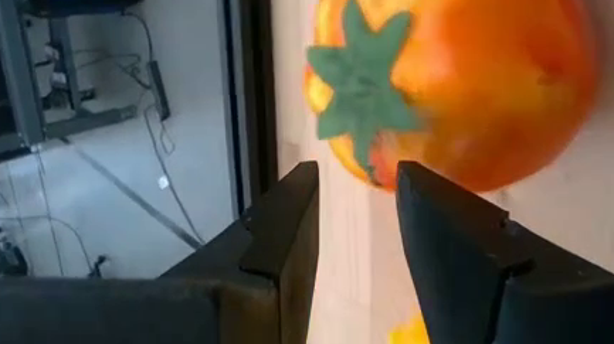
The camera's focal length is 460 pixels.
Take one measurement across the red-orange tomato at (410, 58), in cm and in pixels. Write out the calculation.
Real size ≈ 7.4 cm
Edge pixels: (307, 58), (596, 58)
Size in pixels = 596 - 307 = 289 px
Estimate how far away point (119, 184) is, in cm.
294.8
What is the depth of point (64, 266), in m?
4.143
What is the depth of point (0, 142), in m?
2.168
